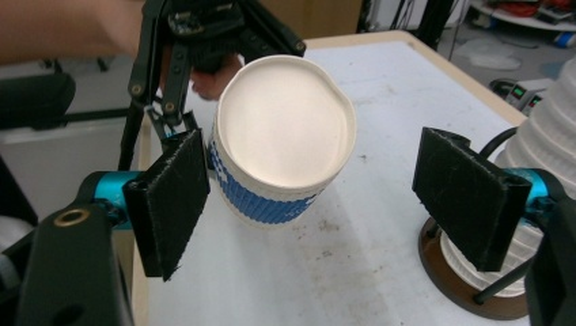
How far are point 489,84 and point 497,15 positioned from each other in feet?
2.909

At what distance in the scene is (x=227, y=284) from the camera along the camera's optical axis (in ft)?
0.849

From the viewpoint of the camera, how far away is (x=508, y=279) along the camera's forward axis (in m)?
0.208

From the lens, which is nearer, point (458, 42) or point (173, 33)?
point (173, 33)

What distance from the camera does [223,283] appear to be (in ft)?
0.851

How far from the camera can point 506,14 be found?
7.343 ft

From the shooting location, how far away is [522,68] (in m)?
1.940

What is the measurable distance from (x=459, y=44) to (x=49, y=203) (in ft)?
8.634

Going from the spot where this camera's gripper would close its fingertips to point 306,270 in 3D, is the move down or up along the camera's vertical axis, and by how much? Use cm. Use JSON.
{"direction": "down", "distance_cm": 9.2}

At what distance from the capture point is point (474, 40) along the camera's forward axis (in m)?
2.242

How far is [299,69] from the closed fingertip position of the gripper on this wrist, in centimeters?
6.0

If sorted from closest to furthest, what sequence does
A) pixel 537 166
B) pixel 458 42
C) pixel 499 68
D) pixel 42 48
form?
1. pixel 537 166
2. pixel 42 48
3. pixel 499 68
4. pixel 458 42

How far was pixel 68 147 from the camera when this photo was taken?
4.208ft

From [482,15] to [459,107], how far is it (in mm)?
2574

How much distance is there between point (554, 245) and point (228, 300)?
0.238 meters

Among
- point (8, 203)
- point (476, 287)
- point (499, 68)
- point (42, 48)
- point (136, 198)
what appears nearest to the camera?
point (136, 198)

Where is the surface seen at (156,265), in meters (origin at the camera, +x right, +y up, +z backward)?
(-0.033, -0.026, -0.074)

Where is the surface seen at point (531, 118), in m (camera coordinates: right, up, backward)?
(0.150, 0.027, -0.180)

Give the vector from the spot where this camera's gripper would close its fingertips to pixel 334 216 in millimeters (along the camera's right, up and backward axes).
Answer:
(40, -51, -199)

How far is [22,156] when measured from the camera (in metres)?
1.238

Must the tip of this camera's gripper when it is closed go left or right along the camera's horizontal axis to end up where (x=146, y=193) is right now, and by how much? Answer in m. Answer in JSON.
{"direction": "left", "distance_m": 0.041}

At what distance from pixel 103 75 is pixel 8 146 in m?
0.633

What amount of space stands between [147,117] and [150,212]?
1.316ft

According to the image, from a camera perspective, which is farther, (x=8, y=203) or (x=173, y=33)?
(x=8, y=203)

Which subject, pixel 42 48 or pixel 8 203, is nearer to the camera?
pixel 42 48

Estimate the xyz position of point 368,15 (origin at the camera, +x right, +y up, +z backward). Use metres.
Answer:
(0.531, 0.967, -1.936)

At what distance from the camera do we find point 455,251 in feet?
0.836
